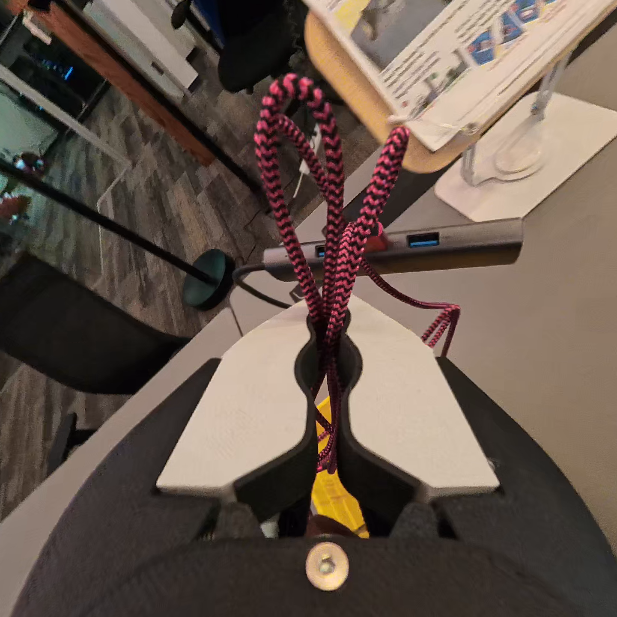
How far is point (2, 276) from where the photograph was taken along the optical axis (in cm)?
92.5

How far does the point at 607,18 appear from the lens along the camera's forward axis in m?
0.544

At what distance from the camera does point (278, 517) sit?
31.2cm

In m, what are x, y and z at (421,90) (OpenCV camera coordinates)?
(0.132, -0.248, 0.405)

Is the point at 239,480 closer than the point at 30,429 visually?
Yes

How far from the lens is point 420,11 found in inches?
15.42

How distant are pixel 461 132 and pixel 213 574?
0.468 m

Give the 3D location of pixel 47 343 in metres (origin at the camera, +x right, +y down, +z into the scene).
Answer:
(-0.770, 0.111, 1.073)

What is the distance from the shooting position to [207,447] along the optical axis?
0.229ft

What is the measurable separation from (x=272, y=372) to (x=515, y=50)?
0.482 meters

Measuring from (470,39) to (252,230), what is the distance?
1.803 metres

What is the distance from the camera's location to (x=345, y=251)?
95 millimetres

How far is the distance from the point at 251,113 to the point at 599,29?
2.535 metres

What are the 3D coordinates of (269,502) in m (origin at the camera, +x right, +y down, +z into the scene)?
(-0.008, 0.039, 0.067)

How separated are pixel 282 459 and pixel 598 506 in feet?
1.460

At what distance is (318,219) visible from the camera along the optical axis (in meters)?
0.762

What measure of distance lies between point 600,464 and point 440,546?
1.443ft

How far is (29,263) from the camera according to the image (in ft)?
2.970

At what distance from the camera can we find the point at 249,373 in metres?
0.089
